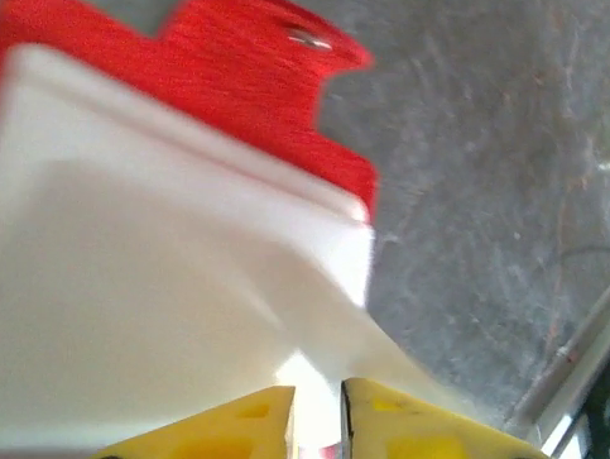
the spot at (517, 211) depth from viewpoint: 233mm.
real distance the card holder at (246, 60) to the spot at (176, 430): 90mm.
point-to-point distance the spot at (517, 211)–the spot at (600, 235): 120mm.
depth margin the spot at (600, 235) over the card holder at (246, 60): 185mm.
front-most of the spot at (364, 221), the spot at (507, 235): The spot at (364, 221).
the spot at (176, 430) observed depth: 73mm.
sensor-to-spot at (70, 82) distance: 97mm.
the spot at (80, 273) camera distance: 99mm.
